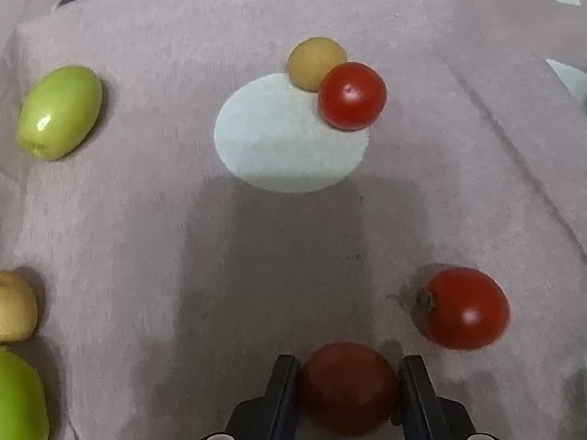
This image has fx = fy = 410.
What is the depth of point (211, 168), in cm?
15.7
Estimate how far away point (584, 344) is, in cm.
13.5
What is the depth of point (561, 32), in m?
0.25
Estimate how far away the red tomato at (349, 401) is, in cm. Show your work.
Real span ≈ 2.7 cm
Endpoints: (349, 341), (349, 437)
Apparent span = 437 - 341 = 96 px
Distance from the camera = focal length · real span / apparent span = 410 · 2.7 / 96 = 11.5 cm
